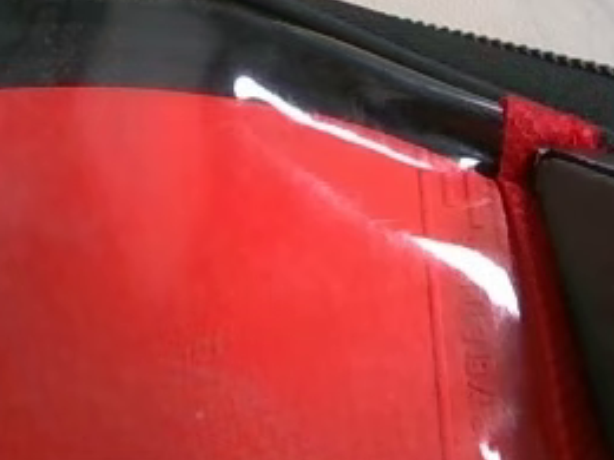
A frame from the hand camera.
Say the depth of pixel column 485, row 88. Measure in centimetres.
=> Roughly 11.1 centimeters.
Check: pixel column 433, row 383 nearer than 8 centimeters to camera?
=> No.
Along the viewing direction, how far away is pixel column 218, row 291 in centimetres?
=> Roughly 10.6 centimeters.
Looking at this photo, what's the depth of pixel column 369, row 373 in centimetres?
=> Roughly 10.4 centimeters.
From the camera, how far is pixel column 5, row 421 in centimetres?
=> Roughly 9.7 centimeters.
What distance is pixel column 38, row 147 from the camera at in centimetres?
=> Roughly 11.0 centimeters.
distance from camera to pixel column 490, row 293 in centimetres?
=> Roughly 10.7 centimeters.
